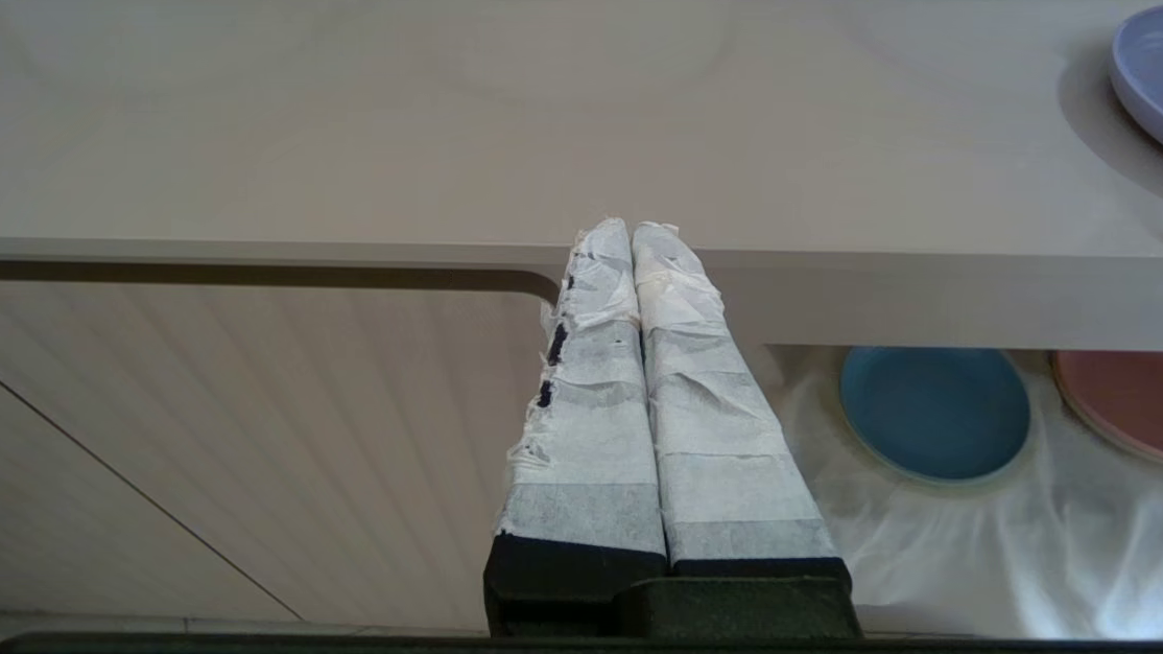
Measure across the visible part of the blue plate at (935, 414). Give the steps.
Physical span ≈ 18.3 cm
Edge pixels: (844, 413), (1031, 417)
Span in pixels = sqrt((1031 - 844)^2 + (417 - 413)^2) = 187 px
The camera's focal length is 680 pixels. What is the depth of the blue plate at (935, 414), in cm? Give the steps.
Distance from the camera = focal length * physical span / span in pixels = 680 * 18.3 / 187 = 66.5 cm
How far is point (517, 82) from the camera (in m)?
0.426
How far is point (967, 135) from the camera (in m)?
0.388
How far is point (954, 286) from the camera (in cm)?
34.6
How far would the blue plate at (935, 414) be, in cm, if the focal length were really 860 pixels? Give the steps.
Distance from the camera = focal length * physical span / span in pixels = 860 * 18.3 / 187 = 84.2 cm
